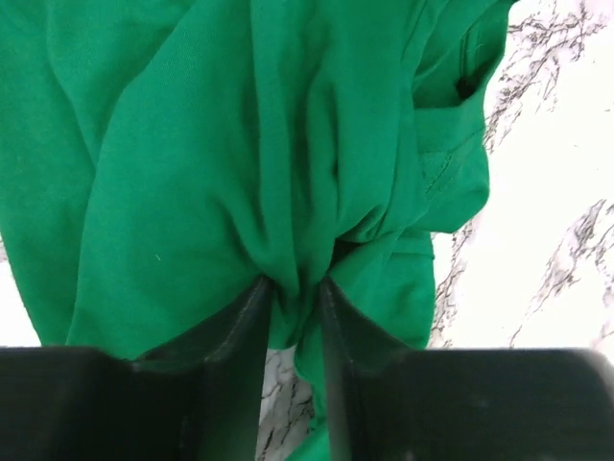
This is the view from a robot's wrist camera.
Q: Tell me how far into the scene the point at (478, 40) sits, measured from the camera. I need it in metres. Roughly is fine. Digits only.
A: 0.21
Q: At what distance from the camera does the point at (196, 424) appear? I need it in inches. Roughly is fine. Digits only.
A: 2
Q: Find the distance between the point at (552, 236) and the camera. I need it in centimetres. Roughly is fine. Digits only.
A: 27
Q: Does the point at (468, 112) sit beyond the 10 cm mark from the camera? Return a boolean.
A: true
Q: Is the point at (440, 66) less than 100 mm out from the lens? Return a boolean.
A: false
